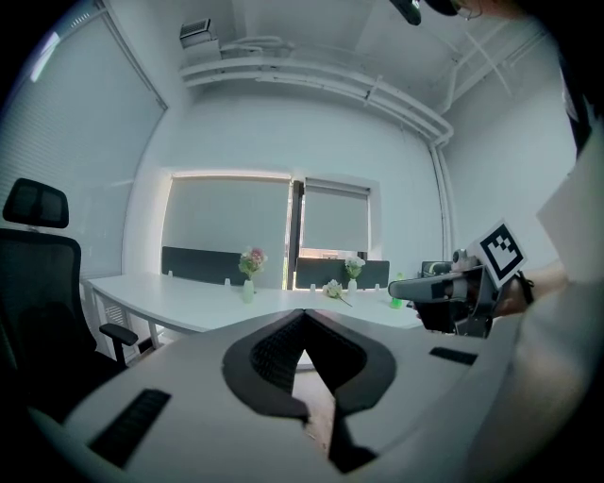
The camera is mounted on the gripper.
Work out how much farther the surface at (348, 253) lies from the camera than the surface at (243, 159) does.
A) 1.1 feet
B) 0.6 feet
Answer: A
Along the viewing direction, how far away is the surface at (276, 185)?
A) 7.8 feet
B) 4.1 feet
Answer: B
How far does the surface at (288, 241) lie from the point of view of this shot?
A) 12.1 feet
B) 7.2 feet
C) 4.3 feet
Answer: C
